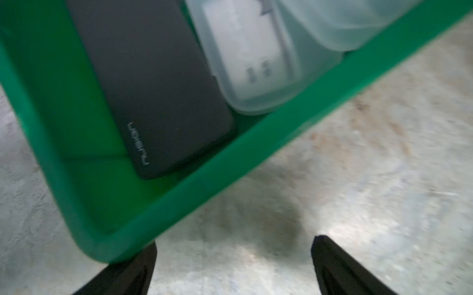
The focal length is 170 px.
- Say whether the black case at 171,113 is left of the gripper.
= yep
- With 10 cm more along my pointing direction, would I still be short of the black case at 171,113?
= nope
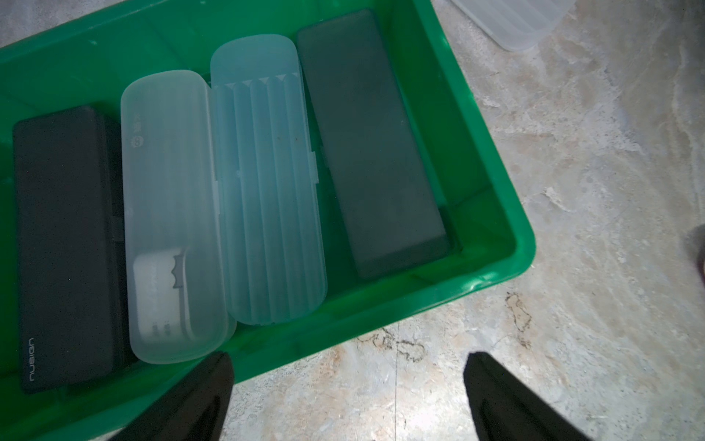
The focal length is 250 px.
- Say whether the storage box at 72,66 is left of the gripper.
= yep
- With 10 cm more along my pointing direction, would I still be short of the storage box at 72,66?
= yep
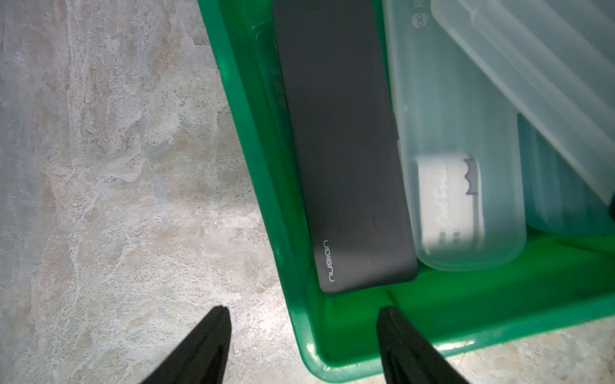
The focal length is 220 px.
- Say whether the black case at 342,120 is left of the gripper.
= nope
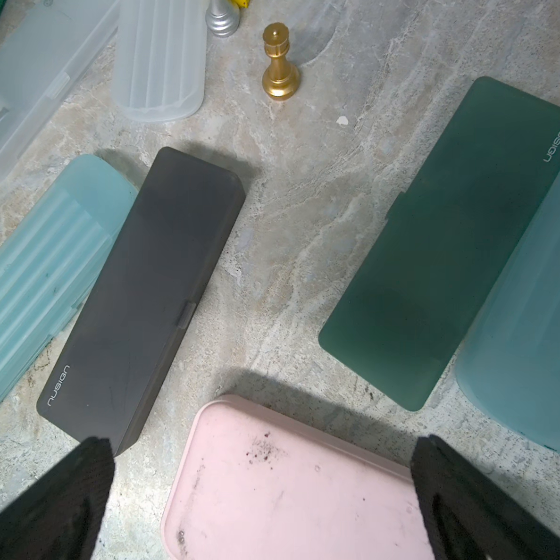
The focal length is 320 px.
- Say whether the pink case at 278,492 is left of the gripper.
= nope
